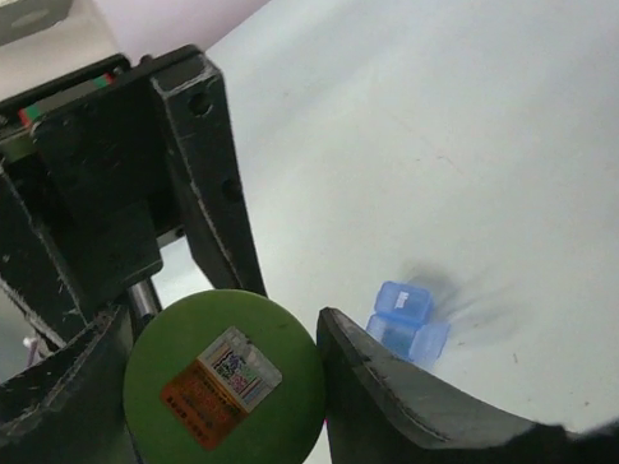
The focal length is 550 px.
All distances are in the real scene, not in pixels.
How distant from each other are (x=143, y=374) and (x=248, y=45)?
650 millimetres

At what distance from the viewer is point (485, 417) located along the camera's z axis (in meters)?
0.077

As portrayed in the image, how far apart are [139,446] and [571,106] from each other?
484mm

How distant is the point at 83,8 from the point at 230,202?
0.077 meters

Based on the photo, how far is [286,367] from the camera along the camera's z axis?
5.13 inches

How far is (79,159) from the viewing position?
0.562 ft

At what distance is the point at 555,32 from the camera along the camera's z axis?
1.778 ft

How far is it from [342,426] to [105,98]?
118mm

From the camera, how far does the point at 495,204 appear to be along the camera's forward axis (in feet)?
1.578

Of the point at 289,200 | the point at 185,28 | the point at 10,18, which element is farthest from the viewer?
the point at 185,28

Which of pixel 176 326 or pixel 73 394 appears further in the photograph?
pixel 176 326

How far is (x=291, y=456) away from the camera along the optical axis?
0.125 m

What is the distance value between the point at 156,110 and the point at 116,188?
3.3cm

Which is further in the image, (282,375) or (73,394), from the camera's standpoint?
(282,375)

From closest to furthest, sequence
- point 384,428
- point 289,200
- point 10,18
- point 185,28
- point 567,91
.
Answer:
point 384,428, point 10,18, point 567,91, point 289,200, point 185,28

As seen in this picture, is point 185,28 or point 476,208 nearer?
point 476,208

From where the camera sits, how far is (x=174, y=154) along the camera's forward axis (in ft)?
0.603

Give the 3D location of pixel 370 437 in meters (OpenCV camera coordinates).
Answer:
(0.009, 0.032, 0.087)

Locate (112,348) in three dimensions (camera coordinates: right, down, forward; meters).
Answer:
(-0.039, 0.023, 0.103)

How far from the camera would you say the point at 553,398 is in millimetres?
395

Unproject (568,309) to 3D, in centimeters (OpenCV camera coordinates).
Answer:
(18.3, 5.6, 42.0)

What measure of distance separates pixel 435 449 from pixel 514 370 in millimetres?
384

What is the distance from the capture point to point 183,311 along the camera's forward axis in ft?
0.430
